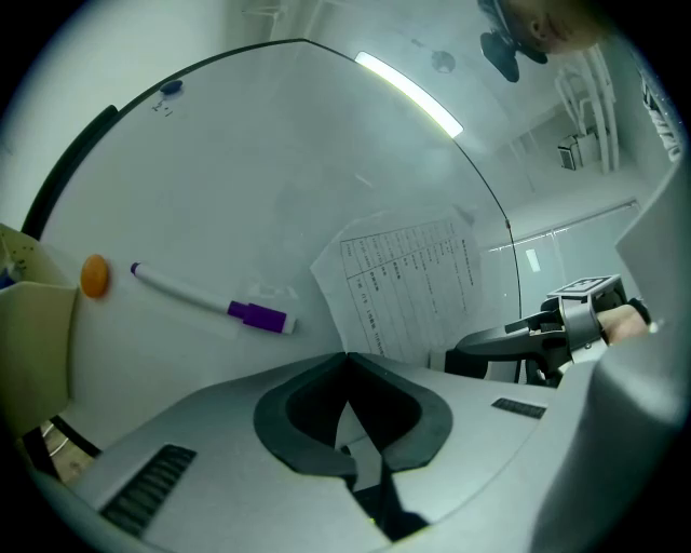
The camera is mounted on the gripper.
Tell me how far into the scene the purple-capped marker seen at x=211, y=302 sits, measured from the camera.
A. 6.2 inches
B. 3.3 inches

B

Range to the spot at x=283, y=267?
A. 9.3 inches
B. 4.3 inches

B

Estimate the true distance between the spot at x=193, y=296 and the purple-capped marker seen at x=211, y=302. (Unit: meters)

0.012 meters

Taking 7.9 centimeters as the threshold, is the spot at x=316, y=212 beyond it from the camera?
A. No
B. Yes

B

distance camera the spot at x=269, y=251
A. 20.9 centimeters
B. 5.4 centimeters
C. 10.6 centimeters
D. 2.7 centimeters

C

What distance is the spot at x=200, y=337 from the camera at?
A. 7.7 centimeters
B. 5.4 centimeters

A

